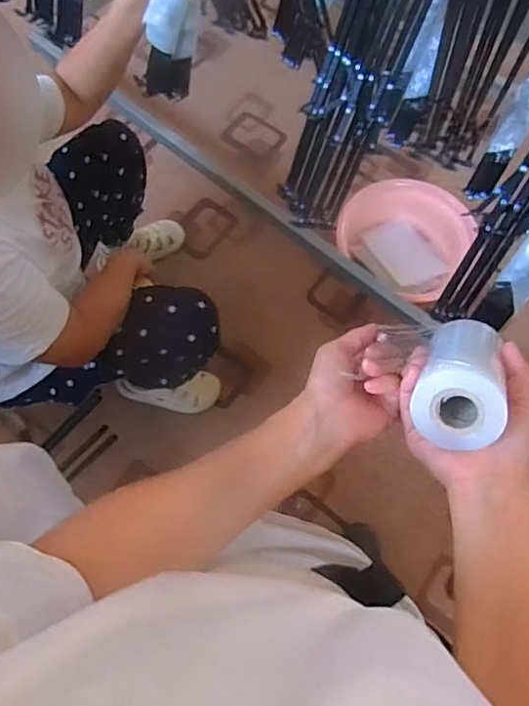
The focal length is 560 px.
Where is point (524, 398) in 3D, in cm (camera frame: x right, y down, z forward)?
(17.8, 3.1, 39.5)

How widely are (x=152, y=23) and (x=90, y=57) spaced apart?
0.13m

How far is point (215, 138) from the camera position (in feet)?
5.57

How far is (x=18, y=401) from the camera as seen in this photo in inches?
41.26

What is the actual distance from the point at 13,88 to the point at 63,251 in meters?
0.26

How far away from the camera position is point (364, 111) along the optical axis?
2.490ft

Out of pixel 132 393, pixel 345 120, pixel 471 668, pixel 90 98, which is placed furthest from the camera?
pixel 132 393

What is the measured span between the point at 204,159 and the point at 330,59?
2.799ft

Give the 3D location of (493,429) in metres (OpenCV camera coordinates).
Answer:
(0.145, 0.048, 0.366)

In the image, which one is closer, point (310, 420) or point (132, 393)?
point (310, 420)

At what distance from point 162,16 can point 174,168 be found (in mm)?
722

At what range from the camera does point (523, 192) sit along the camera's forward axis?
0.69 m

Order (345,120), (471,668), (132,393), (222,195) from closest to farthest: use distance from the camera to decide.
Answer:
(471,668) < (345,120) < (132,393) < (222,195)

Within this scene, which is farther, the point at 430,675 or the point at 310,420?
the point at 310,420

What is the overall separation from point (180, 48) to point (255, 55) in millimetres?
934

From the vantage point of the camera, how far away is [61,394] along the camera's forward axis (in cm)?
104.6

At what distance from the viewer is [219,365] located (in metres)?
1.47

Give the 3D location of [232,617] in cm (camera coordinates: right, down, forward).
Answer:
(-1.4, 11.3, 24.2)

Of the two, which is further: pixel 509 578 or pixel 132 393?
pixel 132 393

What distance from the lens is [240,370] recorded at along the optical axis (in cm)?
148.3

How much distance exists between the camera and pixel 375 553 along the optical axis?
1.24m

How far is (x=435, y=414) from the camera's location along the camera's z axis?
0.38 m

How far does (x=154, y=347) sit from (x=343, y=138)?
0.47 m
